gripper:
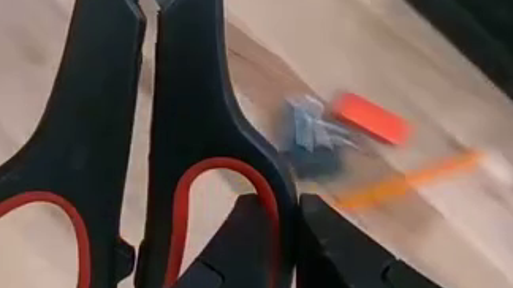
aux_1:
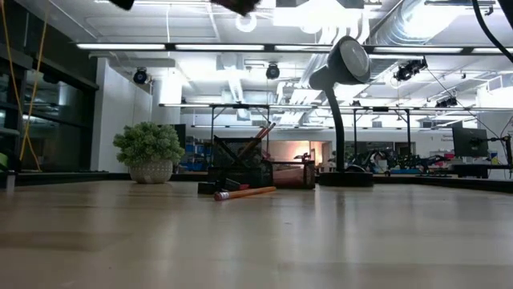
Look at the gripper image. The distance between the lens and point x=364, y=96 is 36 centimetres.
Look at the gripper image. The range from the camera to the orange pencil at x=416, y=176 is 35 centimetres.
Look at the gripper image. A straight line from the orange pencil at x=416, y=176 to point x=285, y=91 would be 11 centimetres long.
